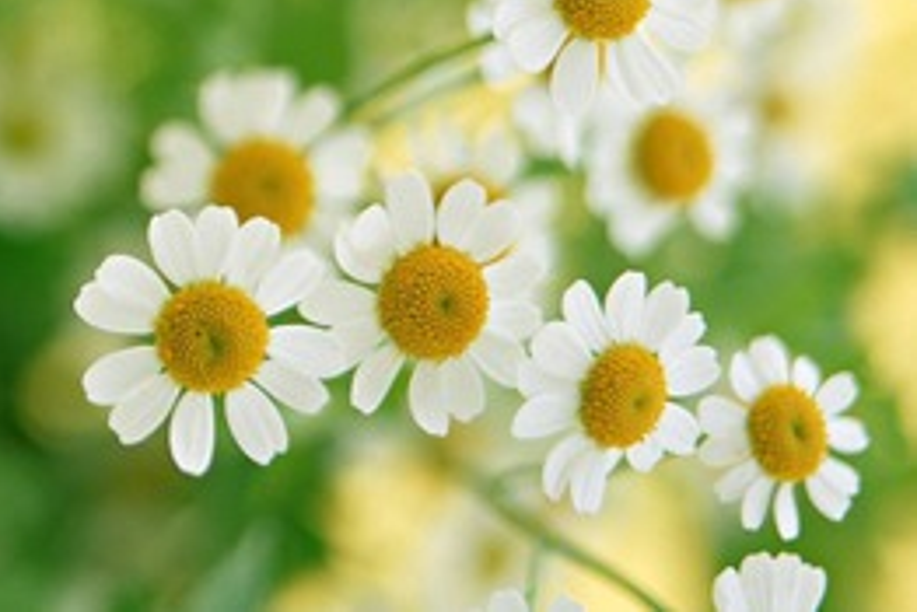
The width across the white daisy at (208,337) works out to 2 cm.
The scene depth at the white daisy at (208,337) is 27 cm.
